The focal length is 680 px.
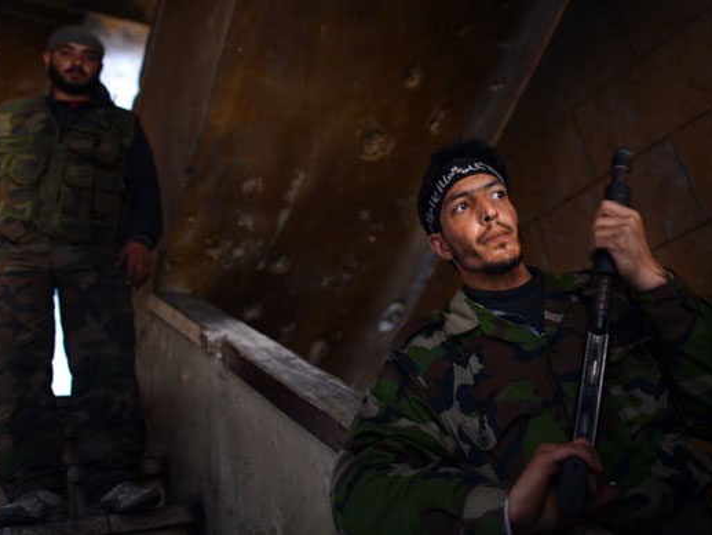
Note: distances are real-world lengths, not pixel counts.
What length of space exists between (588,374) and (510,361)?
0.49 ft

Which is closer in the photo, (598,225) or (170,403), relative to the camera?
(598,225)

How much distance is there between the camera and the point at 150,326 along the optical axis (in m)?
2.98

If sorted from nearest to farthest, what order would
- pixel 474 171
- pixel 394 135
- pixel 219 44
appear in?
pixel 474 171, pixel 219 44, pixel 394 135

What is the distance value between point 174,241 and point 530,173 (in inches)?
61.1

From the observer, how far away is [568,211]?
2744 millimetres

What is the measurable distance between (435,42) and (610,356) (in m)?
2.15

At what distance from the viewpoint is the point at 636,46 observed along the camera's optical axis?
8.27ft

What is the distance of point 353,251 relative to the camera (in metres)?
3.40

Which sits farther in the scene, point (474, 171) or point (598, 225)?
point (474, 171)

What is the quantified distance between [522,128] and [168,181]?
1577 mm

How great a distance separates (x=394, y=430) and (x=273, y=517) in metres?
0.77

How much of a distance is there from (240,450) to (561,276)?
1.11 m

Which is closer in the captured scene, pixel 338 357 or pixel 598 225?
pixel 598 225

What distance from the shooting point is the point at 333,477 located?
3.67 feet

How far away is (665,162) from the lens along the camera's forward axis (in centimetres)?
235

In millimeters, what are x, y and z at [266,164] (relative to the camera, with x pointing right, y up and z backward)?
(-380, 437, -2946)

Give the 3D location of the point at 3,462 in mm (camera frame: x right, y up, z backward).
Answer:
(-1031, -571, -2078)

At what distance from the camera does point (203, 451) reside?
7.45 ft

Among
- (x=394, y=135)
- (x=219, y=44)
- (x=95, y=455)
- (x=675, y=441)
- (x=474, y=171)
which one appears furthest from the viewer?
(x=394, y=135)

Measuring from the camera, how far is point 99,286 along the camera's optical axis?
2324 mm

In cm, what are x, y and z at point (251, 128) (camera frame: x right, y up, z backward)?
(-43, 57, -283)

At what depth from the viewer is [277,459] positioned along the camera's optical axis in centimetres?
175
